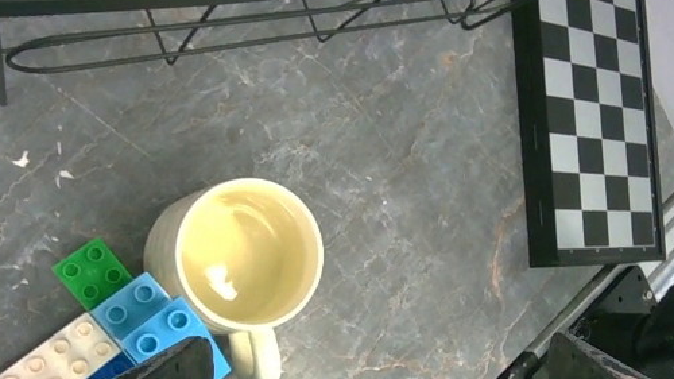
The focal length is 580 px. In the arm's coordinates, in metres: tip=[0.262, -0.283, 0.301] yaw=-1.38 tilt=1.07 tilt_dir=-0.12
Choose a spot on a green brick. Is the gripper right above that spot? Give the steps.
Green brick: pixel (92, 271)
Going straight down, the gripper lands at: (179, 340)
Offset right in the picture ~ -0.057 m
Offset up in the picture ~ 0.041 m
Picture right, in the arm's axes = (cos(yaw), sin(yaw)) = (cos(-1.38), sin(-1.38)) = (0.190, -0.982)
Picture up, in the arm's axes = (-sin(yaw), cos(yaw)) = (0.982, 0.190)
Move = offset right * picture right + offset up * picture up = -0.057 * (0.190, -0.982) + 0.041 * (0.982, 0.190) = (0.029, 0.064) m
New position = tip + move = (0.262, -0.283) + (0.029, 0.064) = (0.291, -0.219) m
Length of the move = sqrt(0.029**2 + 0.064**2) = 0.070 m
Lined up (within 0.02 m)? 0.070 >= 0.02, so no
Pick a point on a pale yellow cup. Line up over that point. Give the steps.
Pale yellow cup: pixel (235, 244)
Going straight down, the gripper lands at: (179, 340)
Offset right in the picture ~ 0.036 m
Offset up in the picture ~ 0.068 m
Picture right, in the arm's axes = (cos(yaw), sin(yaw)) = (cos(-1.38), sin(-1.38)) = (0.190, -0.982)
Picture up, in the arm's axes = (-sin(yaw), cos(yaw)) = (0.982, 0.190)
Move = offset right * picture right + offset up * picture up = 0.036 * (0.190, -0.982) + 0.068 * (0.982, 0.190) = (0.074, -0.022) m
New position = tip + move = (0.262, -0.283) + (0.074, -0.022) = (0.336, -0.305) m
Length of the move = sqrt(0.074**2 + (-0.022)**2) = 0.077 m
Already lined up (within 0.02 m)? 0.077 >= 0.02, so no
